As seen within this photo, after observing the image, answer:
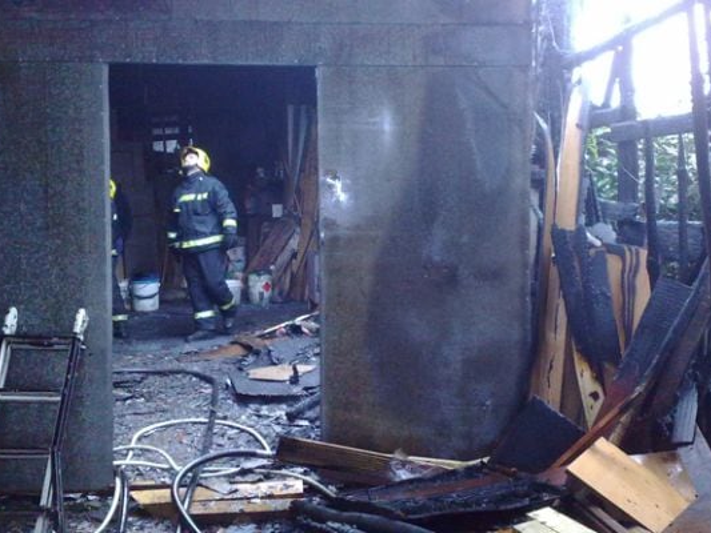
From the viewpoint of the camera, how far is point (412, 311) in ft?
16.6

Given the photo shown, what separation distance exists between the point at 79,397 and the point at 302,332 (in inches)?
183

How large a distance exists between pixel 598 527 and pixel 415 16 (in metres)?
3.02

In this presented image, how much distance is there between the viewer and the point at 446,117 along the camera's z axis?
4.95 meters

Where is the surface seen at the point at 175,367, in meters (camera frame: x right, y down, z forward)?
(-1.73, 0.97, 8.01)

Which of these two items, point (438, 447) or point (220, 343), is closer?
point (438, 447)

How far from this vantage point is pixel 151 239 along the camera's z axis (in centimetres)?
1285

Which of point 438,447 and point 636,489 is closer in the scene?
point 636,489

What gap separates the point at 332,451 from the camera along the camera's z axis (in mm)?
5042

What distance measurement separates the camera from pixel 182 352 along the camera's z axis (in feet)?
28.6

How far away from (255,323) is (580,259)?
584cm

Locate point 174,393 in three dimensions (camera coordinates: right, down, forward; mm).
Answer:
(-1546, 1087, 7120)

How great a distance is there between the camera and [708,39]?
4299 mm

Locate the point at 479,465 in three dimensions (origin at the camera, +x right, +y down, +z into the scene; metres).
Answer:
(0.74, 1.18, 4.86)

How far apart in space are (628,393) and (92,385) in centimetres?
308

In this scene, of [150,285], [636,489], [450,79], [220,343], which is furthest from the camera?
[150,285]

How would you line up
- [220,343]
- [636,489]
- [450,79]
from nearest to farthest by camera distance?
[636,489]
[450,79]
[220,343]

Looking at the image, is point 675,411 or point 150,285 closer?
point 675,411

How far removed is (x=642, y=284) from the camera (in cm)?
506

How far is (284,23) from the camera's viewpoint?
483cm

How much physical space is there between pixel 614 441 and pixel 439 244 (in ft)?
5.06

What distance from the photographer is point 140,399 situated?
6.94 m

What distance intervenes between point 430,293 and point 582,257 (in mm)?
997
